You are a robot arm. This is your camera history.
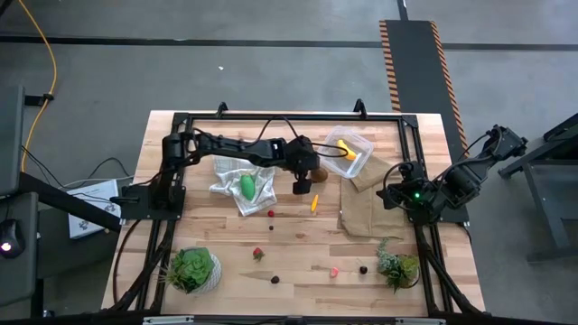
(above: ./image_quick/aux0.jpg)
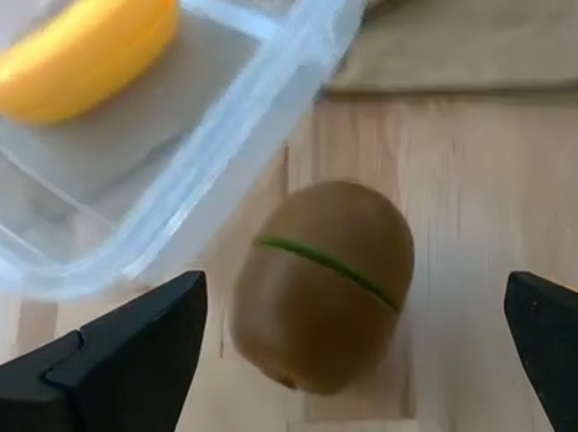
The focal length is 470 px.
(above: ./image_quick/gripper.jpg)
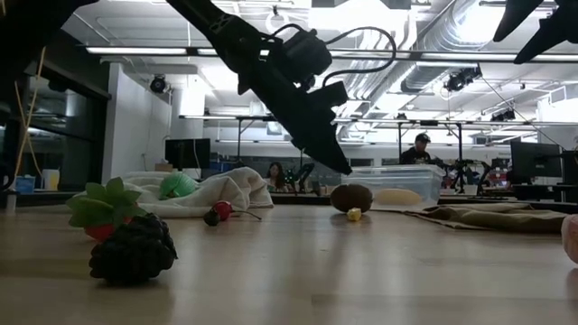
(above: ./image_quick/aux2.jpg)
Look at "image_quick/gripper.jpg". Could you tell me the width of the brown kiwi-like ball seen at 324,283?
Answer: Edge to edge, the brown kiwi-like ball seen at 324,283 spans 48 mm.
